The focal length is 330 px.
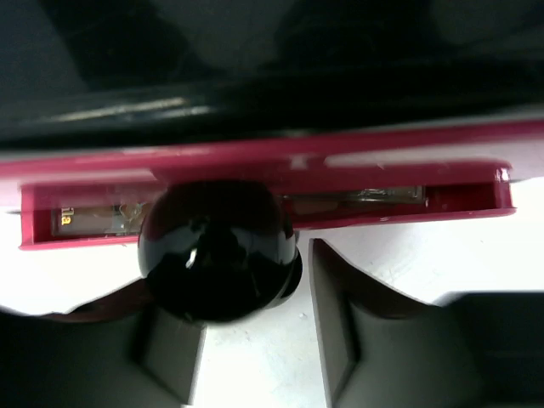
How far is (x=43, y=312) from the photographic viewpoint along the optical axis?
23.3 cm

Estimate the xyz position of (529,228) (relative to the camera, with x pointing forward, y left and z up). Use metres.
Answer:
(0.202, -0.157, -0.012)

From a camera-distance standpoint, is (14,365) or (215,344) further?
(215,344)

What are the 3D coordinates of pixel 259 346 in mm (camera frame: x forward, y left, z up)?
(213, 9, -88)

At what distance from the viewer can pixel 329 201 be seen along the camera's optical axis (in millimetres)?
126

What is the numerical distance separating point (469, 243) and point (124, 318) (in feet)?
0.68

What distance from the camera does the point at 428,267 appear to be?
206 millimetres

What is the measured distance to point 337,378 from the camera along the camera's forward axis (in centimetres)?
8.9

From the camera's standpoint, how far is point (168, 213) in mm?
60

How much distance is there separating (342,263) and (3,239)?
246 millimetres

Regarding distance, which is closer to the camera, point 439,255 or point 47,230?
point 47,230

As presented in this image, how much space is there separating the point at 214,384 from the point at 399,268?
14.0 centimetres

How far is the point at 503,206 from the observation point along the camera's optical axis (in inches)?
4.22

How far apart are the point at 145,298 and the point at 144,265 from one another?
0.076 ft

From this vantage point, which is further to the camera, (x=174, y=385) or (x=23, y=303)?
(x=23, y=303)

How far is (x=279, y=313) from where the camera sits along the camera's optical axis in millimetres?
213

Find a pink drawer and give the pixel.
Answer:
(263, 166)

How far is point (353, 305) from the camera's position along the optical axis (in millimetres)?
73
